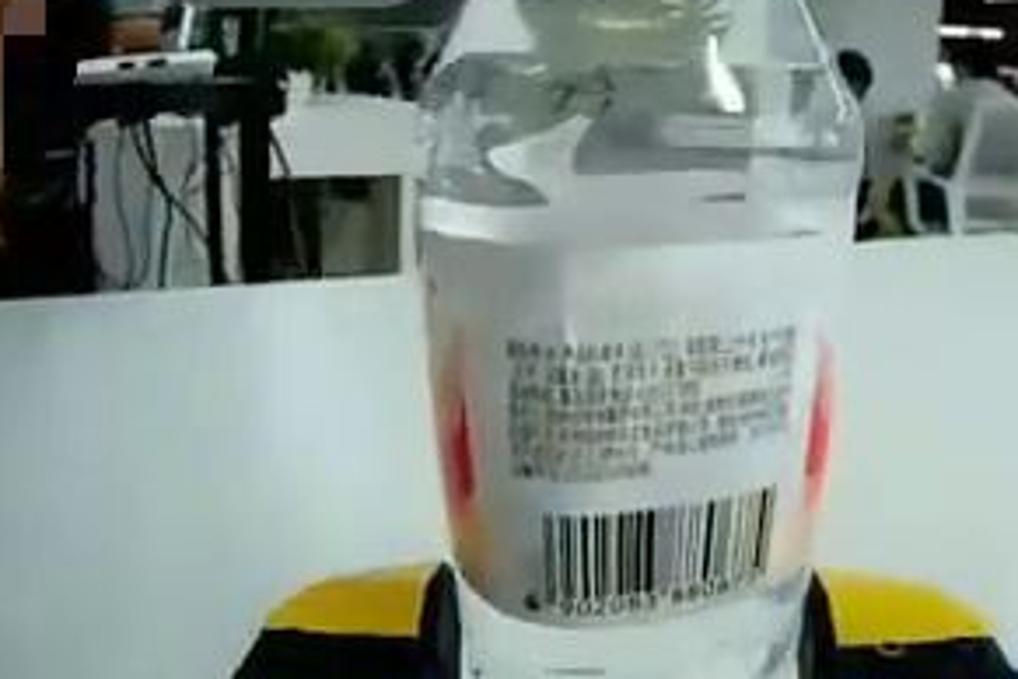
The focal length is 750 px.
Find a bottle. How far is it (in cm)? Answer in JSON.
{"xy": [638, 197], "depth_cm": 7.2}
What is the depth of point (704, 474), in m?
0.078
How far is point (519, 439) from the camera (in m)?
0.076
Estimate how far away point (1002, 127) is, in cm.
259.1
